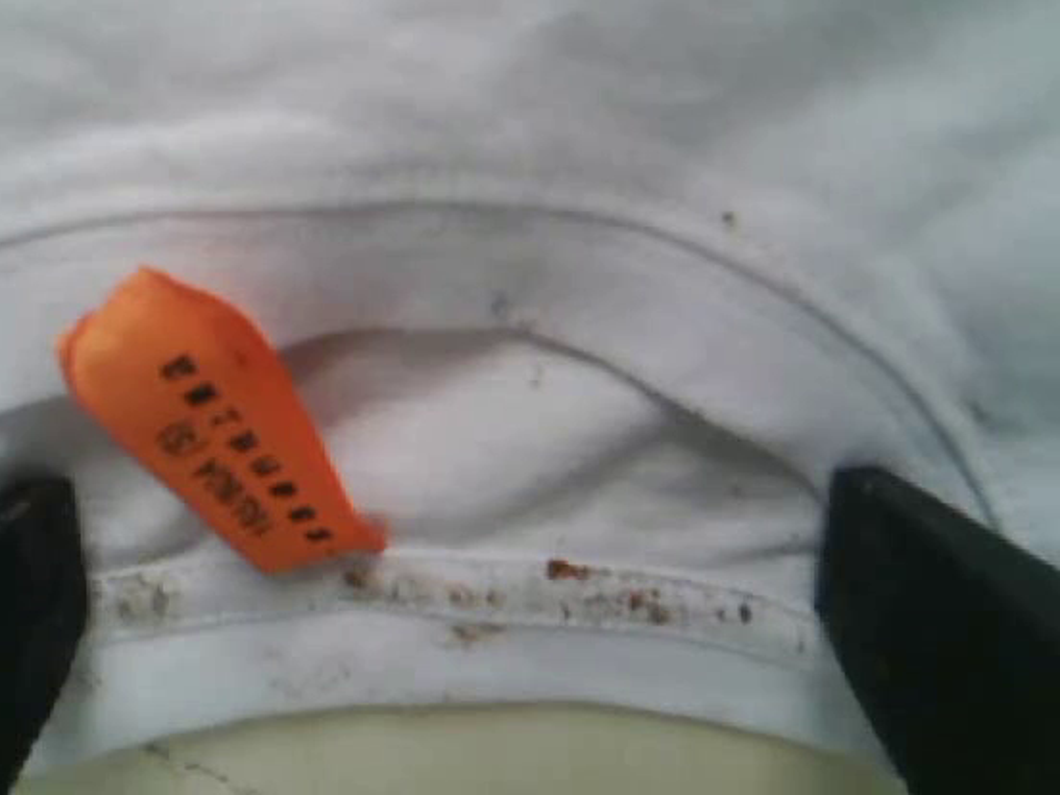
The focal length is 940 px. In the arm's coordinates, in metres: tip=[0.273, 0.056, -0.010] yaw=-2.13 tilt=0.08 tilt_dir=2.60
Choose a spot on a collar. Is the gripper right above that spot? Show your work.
Collar: pixel (467, 258)
Spot straight below the gripper: (454, 543)
Gap right in the image ≈ 0.000 m
Gap up in the image ≈ 0.039 m
Image right, in the arm's axes = (cos(yaw), sin(yaw)) = (cos(-2.13), sin(-2.13)) = (-0.531, -0.848)
Image up, in the arm's axes = (-sin(yaw), cos(yaw)) = (0.848, -0.531)
Move = gap right * image right + gap up * image up = 0.000 * (-0.531, -0.848) + 0.039 * (0.848, -0.531) = (0.033, -0.021) m
New position = tip + move = (0.273, 0.056) + (0.033, -0.021) = (0.306, 0.035) m
Distance to move = sqrt(0.033^2 + (-0.021)^2) = 0.039 m
Lined up (within 0.02 m)? 0.039 >= 0.02, so no
